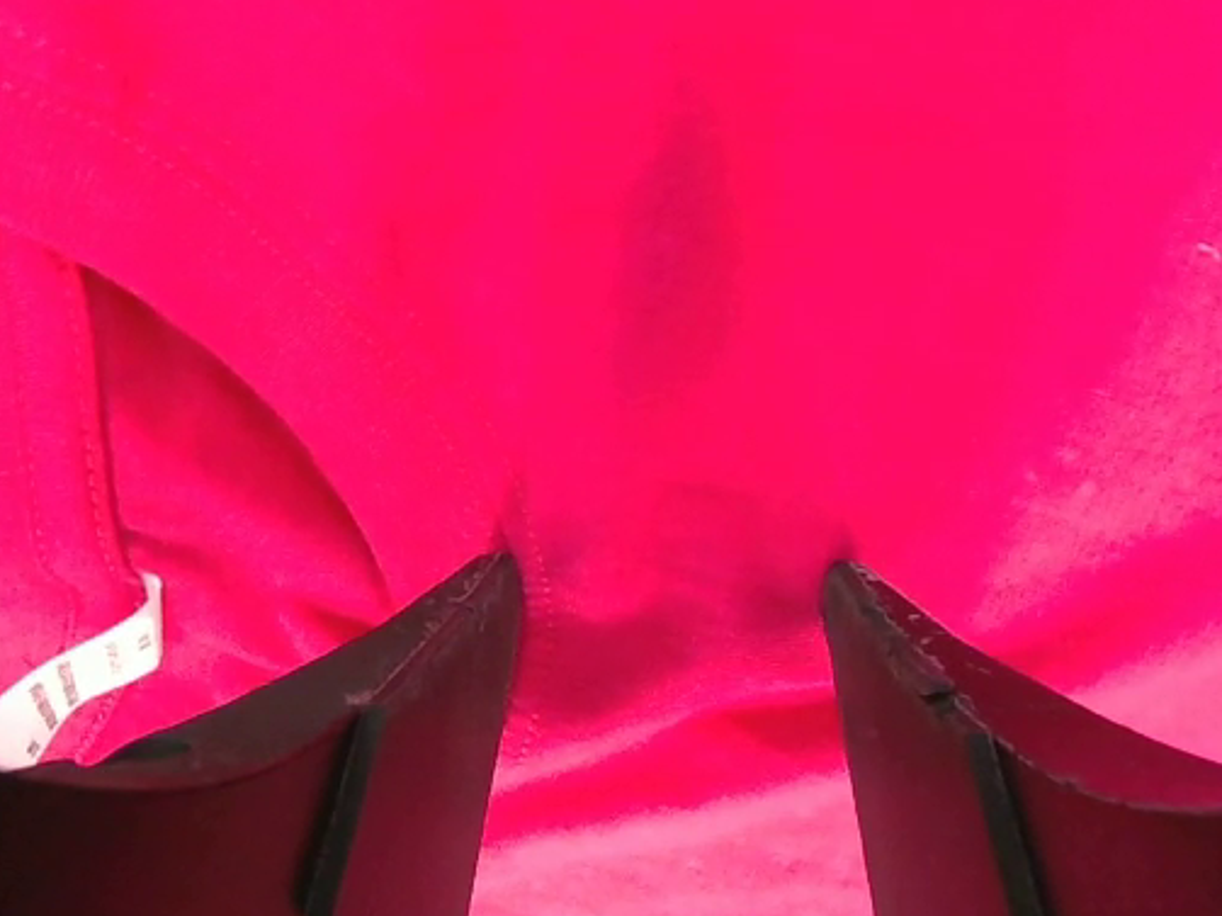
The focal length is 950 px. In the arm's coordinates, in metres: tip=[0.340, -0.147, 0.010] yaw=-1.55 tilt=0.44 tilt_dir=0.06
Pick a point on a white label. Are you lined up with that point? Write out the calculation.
White label: at (15, 727)
Spot straight below the gripper: (669, 593)
Gap right in the picture ≈ -0.113 m
Gap up in the picture ≈ -0.030 m
Picture right, in the arm's axes = (cos(yaw), sin(yaw)) = (cos(-1.55), sin(-1.55)) = (0.021, -1.000)
Picture up, in the arm's axes = (-sin(yaw), cos(yaw)) = (1.000, 0.021)
Move = gap right × picture right + gap up × picture up = -0.113 × (0.021, -1.000) + (-0.030) × (1.000, 0.021) = (-0.032, 0.112) m
Goal = tip + move = (0.340, -0.147) + (-0.032, 0.112) = (0.308, -0.035) m
Length of the move = √((-0.032)² + 0.112²) = 0.116 m
Lined up (within 0.02 m)? 0.116 ≥ 0.02, so no
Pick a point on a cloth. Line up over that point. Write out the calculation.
Cloth: at (691, 244)
Spot straight below the gripper: (669, 593)
Gap right in the picture ≈ 0.002 m
Gap up in the picture ≈ 0.056 m
Picture right, in the arm's axes = (cos(yaw), sin(yaw)) = (cos(-1.55), sin(-1.55)) = (0.021, -1.000)
Picture up, in the arm's axes = (-sin(yaw), cos(yaw)) = (1.000, 0.021)
Move = gap right × picture right + gap up × picture up = 0.002 × (0.021, -1.000) + 0.056 × (1.000, 0.021) = (0.056, -0.001) m
Goal = tip + move = (0.340, -0.147) + (0.056, -0.001) = (0.396, -0.148) m
Length of the move = √(0.056² + (-0.001)²) = 0.056 m
Lined up already (within 0.02 m)? 0.056 ≥ 0.02, so no
